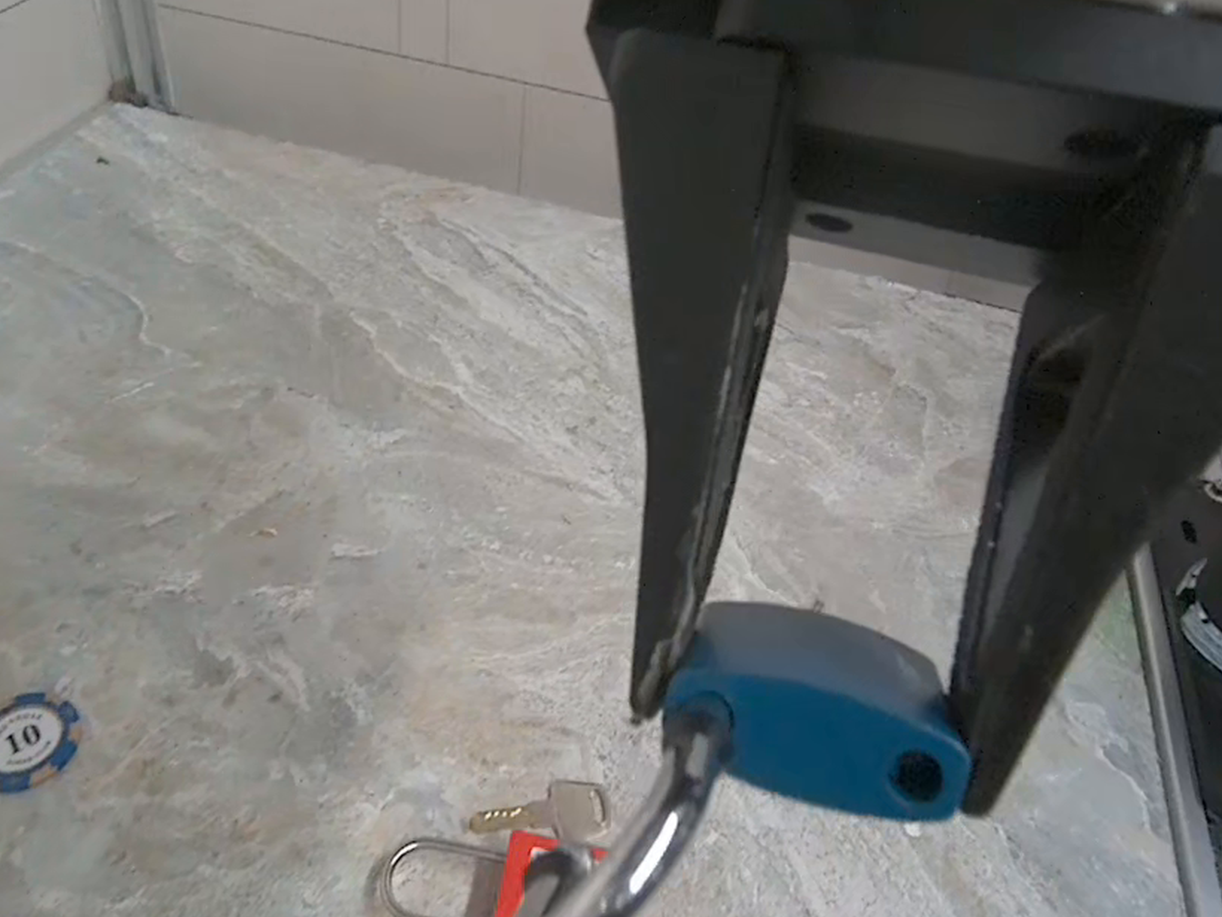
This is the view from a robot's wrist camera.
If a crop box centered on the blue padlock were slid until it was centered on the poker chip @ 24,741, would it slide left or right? left
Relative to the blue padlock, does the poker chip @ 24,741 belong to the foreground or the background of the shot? the background
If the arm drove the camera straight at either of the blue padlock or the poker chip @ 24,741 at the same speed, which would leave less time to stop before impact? the blue padlock
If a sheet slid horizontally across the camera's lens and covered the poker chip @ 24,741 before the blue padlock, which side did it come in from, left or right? left
